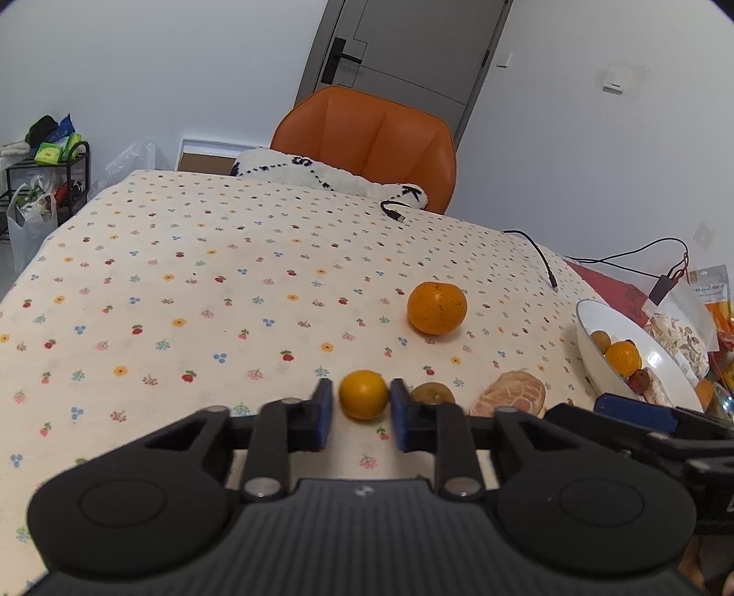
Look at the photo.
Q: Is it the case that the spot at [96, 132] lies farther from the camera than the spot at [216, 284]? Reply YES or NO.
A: YES
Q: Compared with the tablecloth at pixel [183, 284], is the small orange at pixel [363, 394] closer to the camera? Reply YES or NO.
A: YES
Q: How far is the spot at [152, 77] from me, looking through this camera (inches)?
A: 41.3 inches
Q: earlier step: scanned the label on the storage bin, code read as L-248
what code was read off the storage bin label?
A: the code was L-248.
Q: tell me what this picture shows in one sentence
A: a black gripper is reaching over a table with a patterned cloth, with a small round orange-yellow fruit between its fingertips and other items nearby.
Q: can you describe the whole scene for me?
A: a table covered in a cream cloth with little colorful prints fills most of the view, with a few round fruit-like items on it and a white bowl holding more on the right. a black gripper is in the foreground, and some dark cables lie near the far side of the table. behind it there's an orange-brown chair, a grey door, pale walls and a small black rack on the left.
